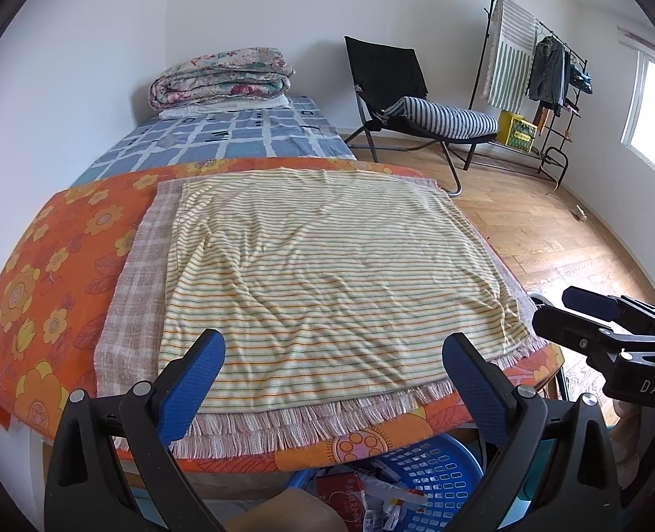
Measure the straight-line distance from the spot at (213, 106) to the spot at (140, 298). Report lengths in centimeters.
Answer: 116.7 centimetres
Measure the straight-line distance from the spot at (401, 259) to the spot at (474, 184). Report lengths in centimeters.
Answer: 144.1 centimetres
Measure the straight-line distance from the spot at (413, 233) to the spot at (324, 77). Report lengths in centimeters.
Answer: 160.2 centimetres
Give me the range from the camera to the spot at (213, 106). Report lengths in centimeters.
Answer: 105.3 centimetres
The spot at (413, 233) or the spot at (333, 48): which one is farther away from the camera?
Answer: the spot at (333, 48)
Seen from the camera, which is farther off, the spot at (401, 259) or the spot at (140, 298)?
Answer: the spot at (401, 259)
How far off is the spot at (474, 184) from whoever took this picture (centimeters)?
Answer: 146.1 centimetres
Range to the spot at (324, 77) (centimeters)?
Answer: 148.0 centimetres
